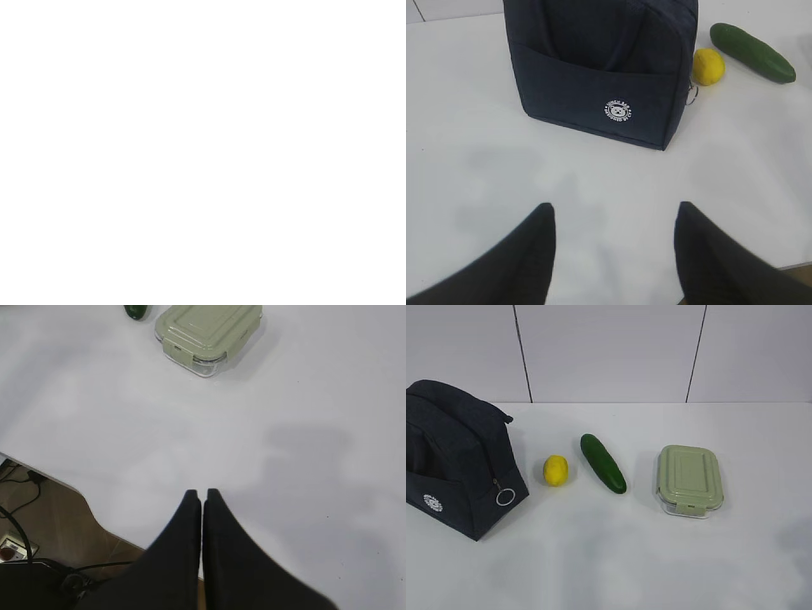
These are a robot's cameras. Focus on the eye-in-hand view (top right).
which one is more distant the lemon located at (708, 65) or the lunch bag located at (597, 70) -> The lemon is the more distant one.
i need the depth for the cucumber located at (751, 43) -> The cucumber located at (751, 43) sits about 51.3cm away.
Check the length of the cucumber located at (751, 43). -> I'd guess 16.7cm.
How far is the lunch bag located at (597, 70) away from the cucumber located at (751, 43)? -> 30.5cm
